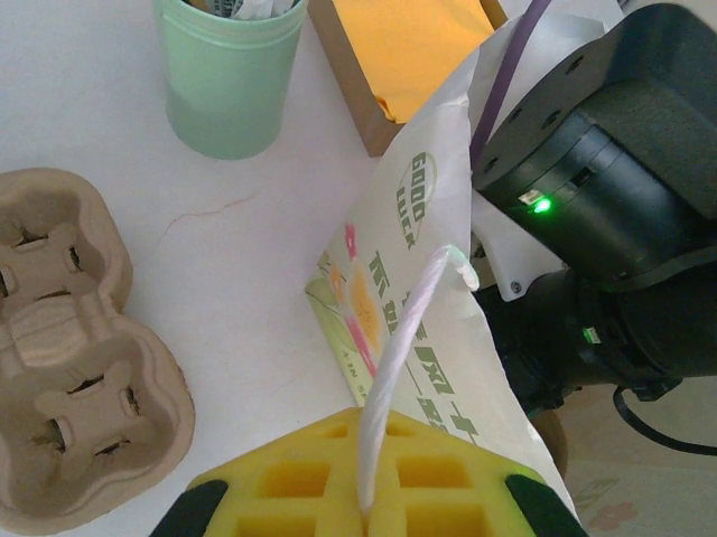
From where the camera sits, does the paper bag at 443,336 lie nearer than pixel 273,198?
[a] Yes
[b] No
[a] Yes
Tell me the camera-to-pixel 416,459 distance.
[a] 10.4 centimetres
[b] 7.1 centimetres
[b] 7.1 centimetres
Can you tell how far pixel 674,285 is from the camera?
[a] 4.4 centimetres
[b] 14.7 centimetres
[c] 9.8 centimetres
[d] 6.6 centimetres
[b] 14.7 centimetres
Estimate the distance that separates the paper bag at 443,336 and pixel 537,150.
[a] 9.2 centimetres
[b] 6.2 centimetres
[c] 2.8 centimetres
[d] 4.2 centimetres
[b] 6.2 centimetres
